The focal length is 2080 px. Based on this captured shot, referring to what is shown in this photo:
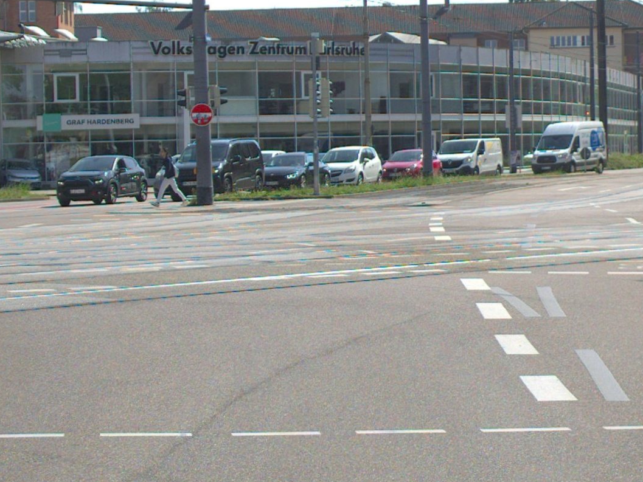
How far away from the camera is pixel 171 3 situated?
5598cm

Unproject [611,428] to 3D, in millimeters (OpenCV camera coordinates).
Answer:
(1653, 1064, 11905)

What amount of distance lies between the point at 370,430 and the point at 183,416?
4.22 ft

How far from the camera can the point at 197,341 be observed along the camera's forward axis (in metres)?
16.9

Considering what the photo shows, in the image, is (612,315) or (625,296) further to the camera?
(625,296)

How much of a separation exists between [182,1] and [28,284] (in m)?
33.2

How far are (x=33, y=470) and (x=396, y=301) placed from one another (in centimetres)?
1043

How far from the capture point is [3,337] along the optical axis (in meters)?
17.2

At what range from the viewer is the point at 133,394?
13447 millimetres

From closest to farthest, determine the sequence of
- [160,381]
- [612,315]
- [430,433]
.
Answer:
[430,433] → [160,381] → [612,315]

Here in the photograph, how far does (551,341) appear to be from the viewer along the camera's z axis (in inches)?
668

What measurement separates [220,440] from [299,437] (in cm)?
45

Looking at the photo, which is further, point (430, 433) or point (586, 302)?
point (586, 302)

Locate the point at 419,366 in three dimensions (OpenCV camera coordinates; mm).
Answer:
(711, 906, 15152)

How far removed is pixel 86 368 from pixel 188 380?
108 cm

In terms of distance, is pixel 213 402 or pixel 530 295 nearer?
pixel 213 402

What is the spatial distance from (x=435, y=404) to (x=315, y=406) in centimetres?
75

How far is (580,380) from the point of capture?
1428 cm

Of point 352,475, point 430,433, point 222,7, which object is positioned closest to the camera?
point 352,475

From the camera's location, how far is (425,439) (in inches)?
452

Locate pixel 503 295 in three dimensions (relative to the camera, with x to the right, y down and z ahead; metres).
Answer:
(1.84, 0.55, 21.04)

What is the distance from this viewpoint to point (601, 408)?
1279 centimetres

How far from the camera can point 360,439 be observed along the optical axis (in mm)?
11421
